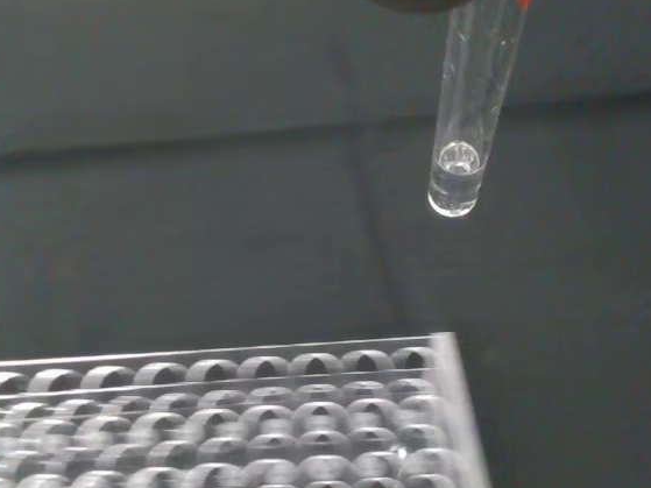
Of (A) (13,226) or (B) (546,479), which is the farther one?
(A) (13,226)

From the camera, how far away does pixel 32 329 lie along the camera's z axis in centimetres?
42.8

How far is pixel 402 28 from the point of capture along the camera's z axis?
590mm

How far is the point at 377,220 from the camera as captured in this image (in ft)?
1.549

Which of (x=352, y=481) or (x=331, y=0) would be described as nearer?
(x=352, y=481)

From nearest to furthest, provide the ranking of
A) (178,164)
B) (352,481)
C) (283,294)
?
(352,481), (283,294), (178,164)

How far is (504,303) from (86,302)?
10.05 inches

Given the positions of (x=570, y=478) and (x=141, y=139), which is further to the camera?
(x=141, y=139)

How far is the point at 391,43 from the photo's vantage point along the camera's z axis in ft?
1.898

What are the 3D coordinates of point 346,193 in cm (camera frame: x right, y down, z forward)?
(1.4, -3.4, 48.6)

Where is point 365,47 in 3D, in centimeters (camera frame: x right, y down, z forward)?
(3.2, -16.0, 57.7)

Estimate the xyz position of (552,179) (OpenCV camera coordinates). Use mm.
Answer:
(156, -44, 492)

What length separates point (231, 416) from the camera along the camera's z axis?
0.389 m

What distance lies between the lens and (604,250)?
1.497 feet

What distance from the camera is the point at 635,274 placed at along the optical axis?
0.446m

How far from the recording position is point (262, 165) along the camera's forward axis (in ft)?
1.645

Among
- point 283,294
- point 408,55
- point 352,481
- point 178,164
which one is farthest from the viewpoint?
point 408,55

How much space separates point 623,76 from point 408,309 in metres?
0.275

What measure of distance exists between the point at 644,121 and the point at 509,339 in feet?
0.719

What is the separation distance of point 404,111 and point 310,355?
0.711ft

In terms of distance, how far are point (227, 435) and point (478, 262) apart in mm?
188

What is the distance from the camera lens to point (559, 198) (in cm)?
48.2
